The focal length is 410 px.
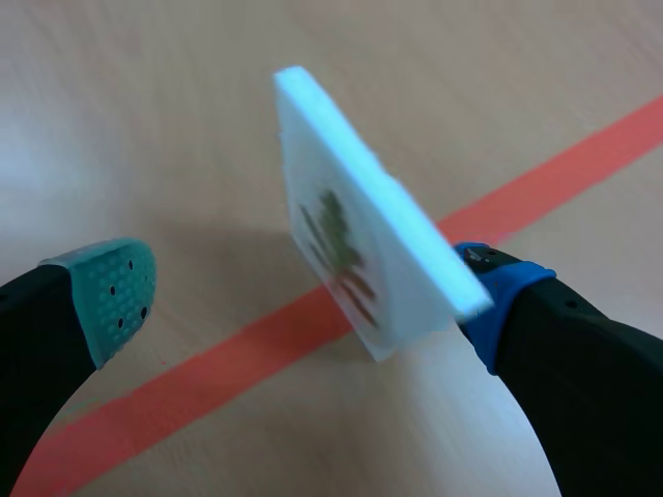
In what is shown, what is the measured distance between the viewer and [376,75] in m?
0.19

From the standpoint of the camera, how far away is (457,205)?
0.17 m

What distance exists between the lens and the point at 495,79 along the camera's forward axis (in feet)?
0.64

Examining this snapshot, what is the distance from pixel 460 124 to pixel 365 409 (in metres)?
0.13

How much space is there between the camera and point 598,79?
0.20 m

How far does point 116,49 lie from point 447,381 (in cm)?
21.5

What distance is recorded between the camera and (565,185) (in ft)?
0.57

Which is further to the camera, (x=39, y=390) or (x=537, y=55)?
(x=537, y=55)

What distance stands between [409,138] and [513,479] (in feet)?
0.46

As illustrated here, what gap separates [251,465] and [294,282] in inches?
2.59

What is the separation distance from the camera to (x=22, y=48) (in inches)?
7.72

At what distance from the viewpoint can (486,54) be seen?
0.20 meters

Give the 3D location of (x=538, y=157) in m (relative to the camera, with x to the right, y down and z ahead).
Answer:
(0.089, -0.039, 0.180)

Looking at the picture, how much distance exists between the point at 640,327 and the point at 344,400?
0.12 metres

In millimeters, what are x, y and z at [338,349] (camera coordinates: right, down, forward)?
(0, 38, 150)

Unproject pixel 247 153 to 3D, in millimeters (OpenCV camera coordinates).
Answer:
(-40, -40, 177)

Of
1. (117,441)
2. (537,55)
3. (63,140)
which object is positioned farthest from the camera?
(537,55)

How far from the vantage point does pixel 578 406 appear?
2.79 inches

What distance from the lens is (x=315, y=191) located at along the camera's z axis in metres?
0.09

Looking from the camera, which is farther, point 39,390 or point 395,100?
point 395,100

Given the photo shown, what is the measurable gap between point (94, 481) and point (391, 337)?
0.372 ft

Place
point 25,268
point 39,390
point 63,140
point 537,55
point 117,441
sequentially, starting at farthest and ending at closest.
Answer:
point 537,55 → point 63,140 → point 25,268 → point 117,441 → point 39,390

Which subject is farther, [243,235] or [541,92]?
[541,92]
